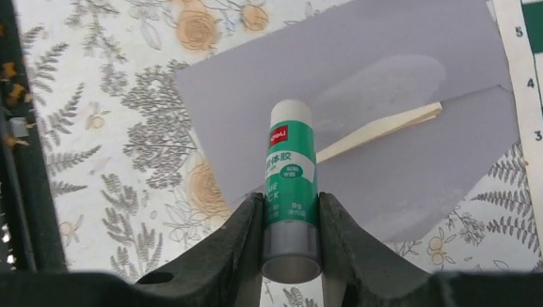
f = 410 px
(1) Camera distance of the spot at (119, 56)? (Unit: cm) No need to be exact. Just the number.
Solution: 28
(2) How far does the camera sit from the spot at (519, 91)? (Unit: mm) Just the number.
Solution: 273
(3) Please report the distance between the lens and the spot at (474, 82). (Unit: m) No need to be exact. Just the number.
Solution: 0.27
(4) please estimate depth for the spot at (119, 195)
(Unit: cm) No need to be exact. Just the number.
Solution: 28
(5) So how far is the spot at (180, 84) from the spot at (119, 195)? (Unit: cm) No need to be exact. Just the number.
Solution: 8
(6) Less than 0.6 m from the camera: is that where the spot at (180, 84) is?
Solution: yep
